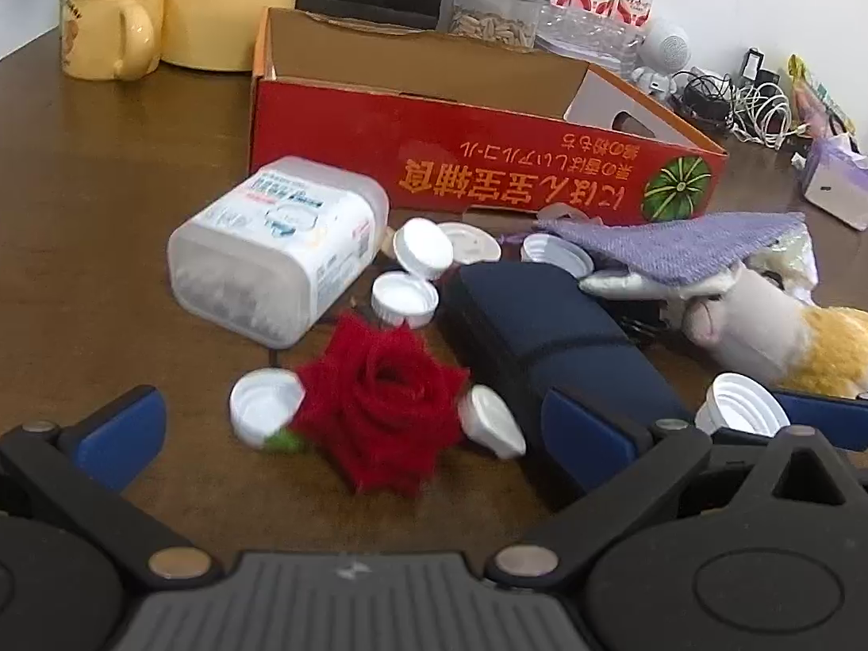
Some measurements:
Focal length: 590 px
Query: Nearer to camera: the white cap seen at x=423, y=249, or the box seen at x=458, y=124?
Result: white cap
Query: Width across the white cap seen at x=423, y=249, please. Measure in centimeters. Roughly is fine.
Result: 3
Query: Straight-line distance, the white cap seen at x=423, y=249 to the red rose seen at x=379, y=407 (centimeters)? Roughly is fine.
Result: 11
